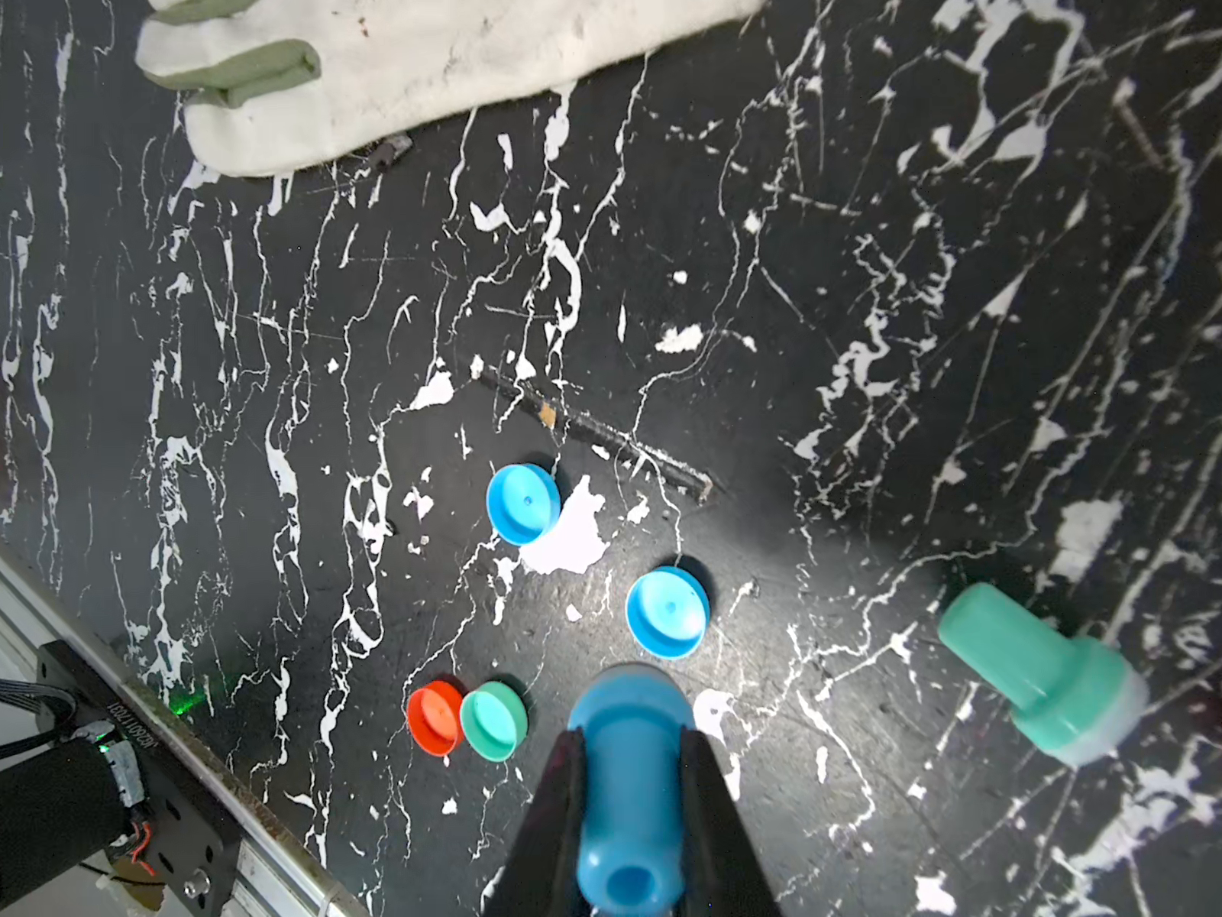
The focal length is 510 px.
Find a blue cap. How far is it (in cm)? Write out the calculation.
Location: (668, 612)
Edge pixels: (668, 565), (668, 659)
Span in the image = 659 - 565 = 94 px
Actual span ≈ 2.8 cm
Distance = focal length × actual span / span in the image = 510 × 2.8 / 94 = 15.2 cm
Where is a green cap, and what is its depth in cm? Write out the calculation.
Location: (494, 720)
Edge pixels: (468, 694), (519, 744)
Span in the image = √((519 - 468)² + (744 - 694)²) = 71 px
Actual span ≈ 2.7 cm
Distance = focal length × actual span / span in the image = 510 × 2.7 / 71 = 19.4 cm
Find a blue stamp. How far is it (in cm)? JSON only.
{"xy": [628, 801], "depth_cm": 7.6}
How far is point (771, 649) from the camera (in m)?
0.16
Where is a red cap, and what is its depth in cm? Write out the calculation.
Location: (434, 717)
Edge pixels: (434, 680), (436, 756)
Span in the image = √((436 - 434)² + (756 - 680)²) = 76 px
Actual span ≈ 3.0 cm
Distance = focal length × actual span / span in the image = 510 × 3.0 / 76 = 20.1 cm
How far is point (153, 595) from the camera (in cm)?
29.2
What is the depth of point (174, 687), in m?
0.29
